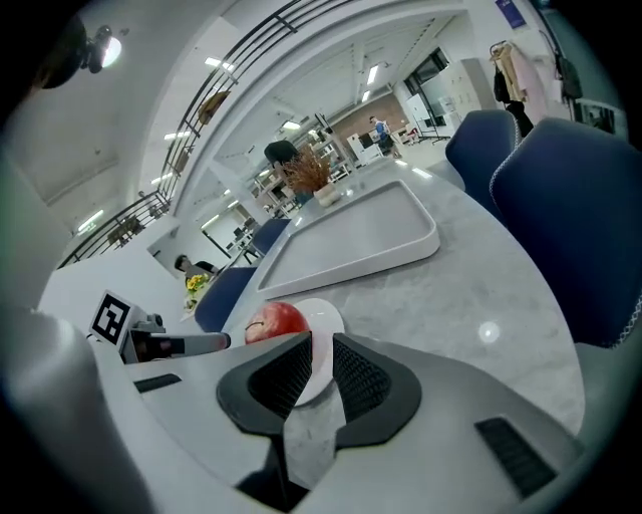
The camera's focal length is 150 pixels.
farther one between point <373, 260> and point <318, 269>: Point <318, 269>
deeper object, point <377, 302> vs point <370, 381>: Point <377, 302>
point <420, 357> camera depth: 6.3 centimeters
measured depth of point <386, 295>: 17.4 centimeters
